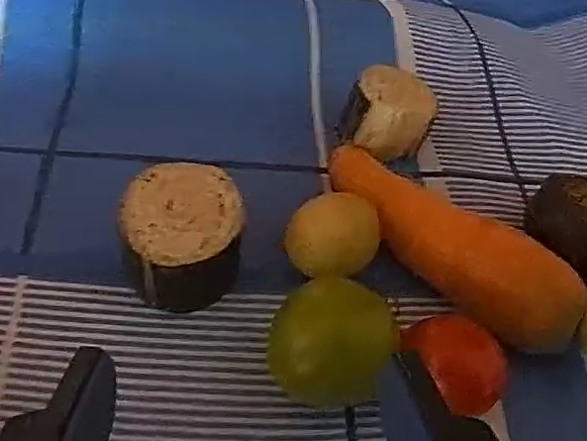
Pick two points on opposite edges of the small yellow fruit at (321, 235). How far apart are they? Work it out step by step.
True size ≈ 2.9 cm
Edge pixels: (284, 235), (381, 235)
Size in pixels = 381 - 284 = 97 px
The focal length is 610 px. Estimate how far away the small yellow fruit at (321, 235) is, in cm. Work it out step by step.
Depth = focal length · true size / size in pixels = 610 · 2.9 / 97 = 18.2 cm
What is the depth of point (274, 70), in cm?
23.7
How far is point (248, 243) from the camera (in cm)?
18.9
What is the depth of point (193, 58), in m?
0.237
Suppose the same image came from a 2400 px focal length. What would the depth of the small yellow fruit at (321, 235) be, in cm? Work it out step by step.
Depth = focal length · true size / size in pixels = 2400 · 2.9 / 97 = 71.8 cm
